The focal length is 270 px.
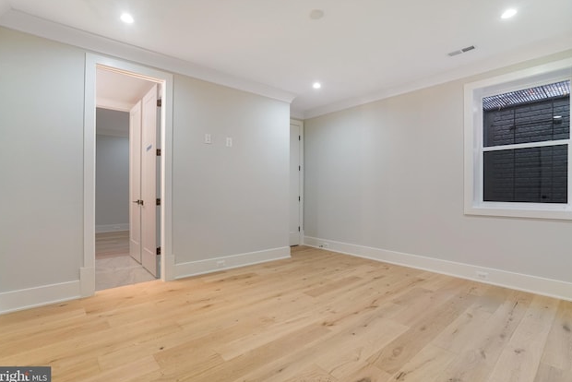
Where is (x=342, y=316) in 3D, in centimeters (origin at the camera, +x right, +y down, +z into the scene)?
(49, 108, 236)

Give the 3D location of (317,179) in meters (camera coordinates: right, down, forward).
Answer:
(0.60, -0.22, 5.19)

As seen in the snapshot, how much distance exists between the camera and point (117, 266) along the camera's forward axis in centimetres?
388

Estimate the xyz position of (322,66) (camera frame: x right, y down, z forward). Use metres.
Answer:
(0.45, -1.54, 3.39)

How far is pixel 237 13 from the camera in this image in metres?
2.34

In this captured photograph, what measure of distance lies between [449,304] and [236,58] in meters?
3.44

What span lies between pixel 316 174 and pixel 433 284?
2700 mm

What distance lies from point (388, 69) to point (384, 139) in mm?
1082

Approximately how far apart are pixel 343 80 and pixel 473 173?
2.04 meters

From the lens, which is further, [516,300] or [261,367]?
[516,300]

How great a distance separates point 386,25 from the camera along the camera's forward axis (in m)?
2.50

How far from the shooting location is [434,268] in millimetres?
3640

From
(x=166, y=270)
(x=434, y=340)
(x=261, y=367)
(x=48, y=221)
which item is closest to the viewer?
(x=261, y=367)

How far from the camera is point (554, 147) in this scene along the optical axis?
2.96m

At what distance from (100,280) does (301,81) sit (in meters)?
3.63

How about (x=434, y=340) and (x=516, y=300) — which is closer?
(x=434, y=340)

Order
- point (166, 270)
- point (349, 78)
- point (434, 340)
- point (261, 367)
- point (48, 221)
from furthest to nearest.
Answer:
point (349, 78)
point (166, 270)
point (48, 221)
point (434, 340)
point (261, 367)

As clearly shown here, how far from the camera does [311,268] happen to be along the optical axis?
3.84 meters

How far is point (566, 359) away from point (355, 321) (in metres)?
1.32

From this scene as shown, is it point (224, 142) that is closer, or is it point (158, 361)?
point (158, 361)

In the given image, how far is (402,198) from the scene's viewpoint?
13.1 ft

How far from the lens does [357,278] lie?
338cm

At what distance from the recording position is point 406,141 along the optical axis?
3.96 metres
